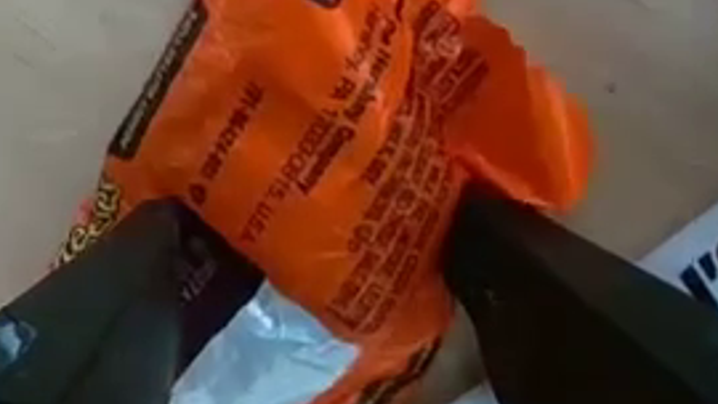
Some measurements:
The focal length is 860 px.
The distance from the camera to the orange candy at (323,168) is 9.4 cm.
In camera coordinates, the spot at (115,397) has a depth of 7.1 cm.
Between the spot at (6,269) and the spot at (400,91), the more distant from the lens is the spot at (6,269).
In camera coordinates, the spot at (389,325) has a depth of 10.2 cm.
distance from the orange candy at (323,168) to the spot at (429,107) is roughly 1.4 cm
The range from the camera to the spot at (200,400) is 10.5 cm.
